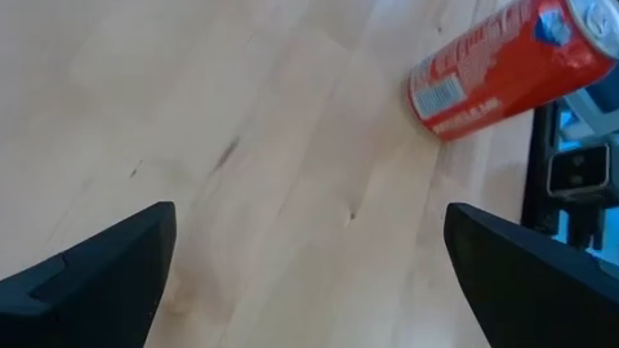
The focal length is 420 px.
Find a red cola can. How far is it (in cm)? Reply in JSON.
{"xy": [546, 47], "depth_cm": 22.1}
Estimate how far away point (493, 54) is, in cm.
24.5
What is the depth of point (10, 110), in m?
0.198
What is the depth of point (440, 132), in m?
0.298
